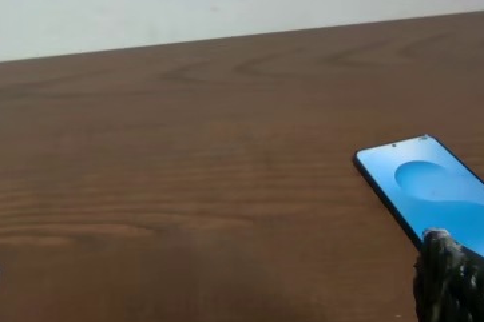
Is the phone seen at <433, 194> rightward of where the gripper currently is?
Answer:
yes
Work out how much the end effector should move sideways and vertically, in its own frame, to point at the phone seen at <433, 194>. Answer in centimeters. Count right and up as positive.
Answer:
[16.1, -12.4]
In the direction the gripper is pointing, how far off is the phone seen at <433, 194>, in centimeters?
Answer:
18.5
